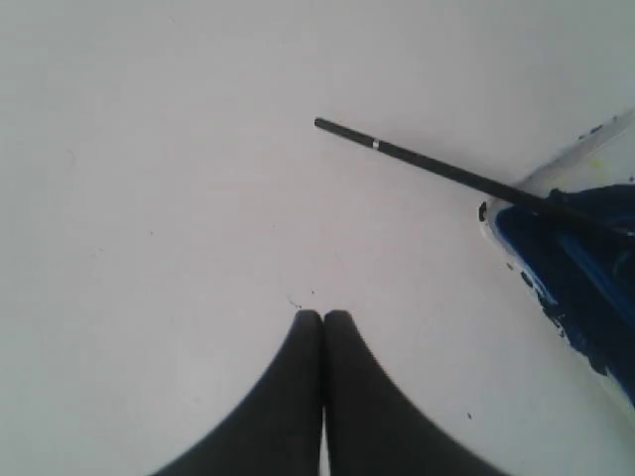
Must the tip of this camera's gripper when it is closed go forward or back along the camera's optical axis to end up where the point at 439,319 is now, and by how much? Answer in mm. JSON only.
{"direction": "forward", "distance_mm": 266}

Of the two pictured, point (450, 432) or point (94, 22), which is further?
point (94, 22)

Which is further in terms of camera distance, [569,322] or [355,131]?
[355,131]

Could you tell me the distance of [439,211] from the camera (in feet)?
1.364

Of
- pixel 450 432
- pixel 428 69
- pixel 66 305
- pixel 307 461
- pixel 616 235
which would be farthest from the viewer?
pixel 428 69

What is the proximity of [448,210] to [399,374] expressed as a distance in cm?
14.1

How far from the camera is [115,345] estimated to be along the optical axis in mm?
406

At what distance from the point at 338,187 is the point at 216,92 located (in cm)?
15.8

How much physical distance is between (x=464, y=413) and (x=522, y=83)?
289 millimetres

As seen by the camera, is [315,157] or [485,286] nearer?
[485,286]

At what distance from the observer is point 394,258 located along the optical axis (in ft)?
1.333

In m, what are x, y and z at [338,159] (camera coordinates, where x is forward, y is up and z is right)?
(0.442, 0.051, 0.020)

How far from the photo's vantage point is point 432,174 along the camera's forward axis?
428 millimetres

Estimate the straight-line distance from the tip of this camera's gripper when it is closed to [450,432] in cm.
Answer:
28.5

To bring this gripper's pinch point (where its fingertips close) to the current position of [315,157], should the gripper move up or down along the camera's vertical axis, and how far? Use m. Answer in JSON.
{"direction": "up", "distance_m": 0.086}

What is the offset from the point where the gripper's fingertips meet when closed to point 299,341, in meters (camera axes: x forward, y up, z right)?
(-0.021, 0.007, -0.005)

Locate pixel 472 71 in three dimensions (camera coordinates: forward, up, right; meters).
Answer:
(0.456, 0.134, 0.145)

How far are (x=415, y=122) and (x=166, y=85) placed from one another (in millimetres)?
246

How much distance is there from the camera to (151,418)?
382mm

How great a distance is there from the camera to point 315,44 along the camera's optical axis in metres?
0.485

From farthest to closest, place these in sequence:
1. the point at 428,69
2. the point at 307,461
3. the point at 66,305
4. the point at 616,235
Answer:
1. the point at 428,69
2. the point at 66,305
3. the point at 616,235
4. the point at 307,461

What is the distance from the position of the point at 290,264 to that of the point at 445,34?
268mm

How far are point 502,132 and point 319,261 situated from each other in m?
0.197

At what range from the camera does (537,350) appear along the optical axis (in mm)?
371

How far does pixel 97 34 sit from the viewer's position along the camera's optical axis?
0.518 metres

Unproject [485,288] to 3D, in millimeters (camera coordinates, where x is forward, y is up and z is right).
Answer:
(391, -57, 134)

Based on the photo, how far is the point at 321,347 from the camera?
9.6 cm
